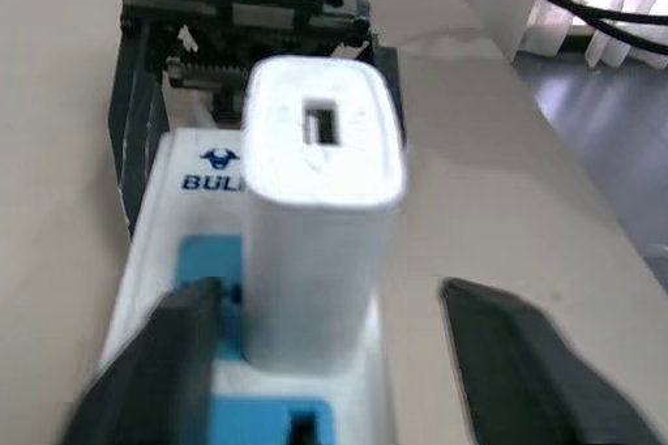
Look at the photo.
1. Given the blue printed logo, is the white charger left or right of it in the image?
right
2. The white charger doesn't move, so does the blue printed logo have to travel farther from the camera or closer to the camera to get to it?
closer
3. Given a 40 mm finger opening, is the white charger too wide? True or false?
false
